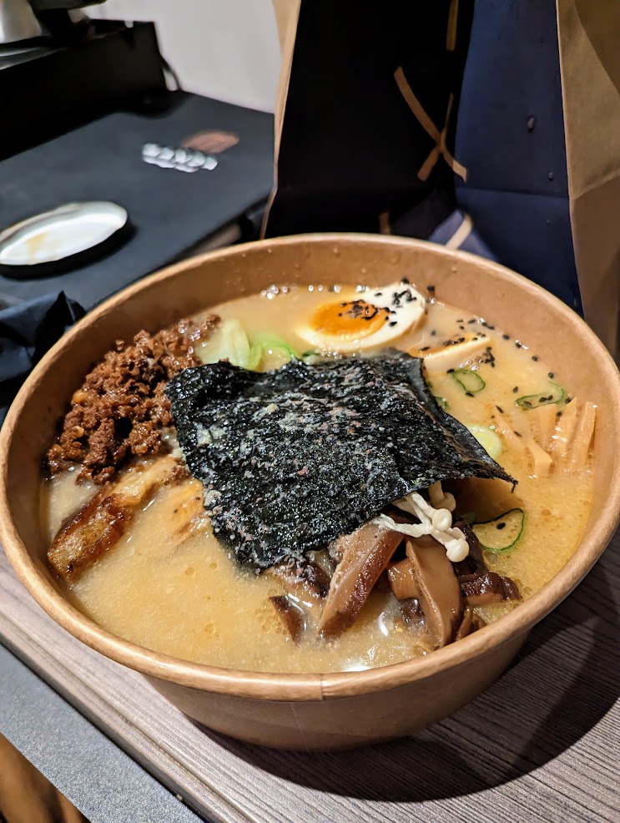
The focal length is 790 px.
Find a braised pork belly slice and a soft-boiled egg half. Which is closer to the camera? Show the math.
Braised pork belly slice: at (109, 515), depth ≈ 19.7 cm
Soft-boiled egg half: at (365, 317), depth ≈ 24.5 cm
Comparison: 19.7 < 24.5
Closer to the camera: braised pork belly slice
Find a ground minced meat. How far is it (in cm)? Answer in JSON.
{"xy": [126, 401], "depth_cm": 21.8}
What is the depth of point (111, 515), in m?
0.20
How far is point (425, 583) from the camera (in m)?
0.17
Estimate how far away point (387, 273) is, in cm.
25.5
